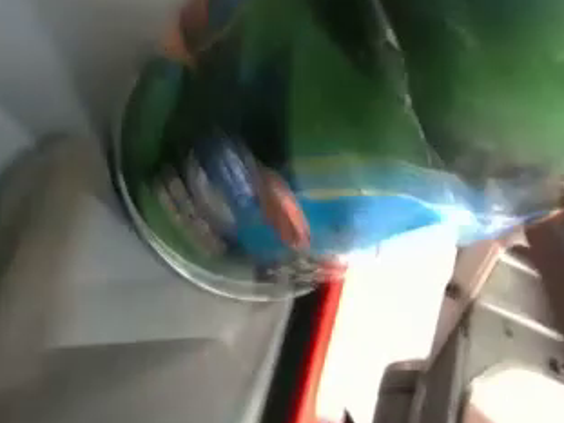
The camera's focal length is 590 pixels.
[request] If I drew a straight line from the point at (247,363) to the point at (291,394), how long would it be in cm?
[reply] 1.4 cm
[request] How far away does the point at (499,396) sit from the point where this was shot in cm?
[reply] 31.8 cm
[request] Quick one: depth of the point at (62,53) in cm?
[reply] 14.2 cm
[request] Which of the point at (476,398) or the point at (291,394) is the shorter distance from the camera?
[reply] The point at (291,394)
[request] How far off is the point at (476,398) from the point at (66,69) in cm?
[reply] 26.5 cm
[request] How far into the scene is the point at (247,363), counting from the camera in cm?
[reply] 14.6 cm
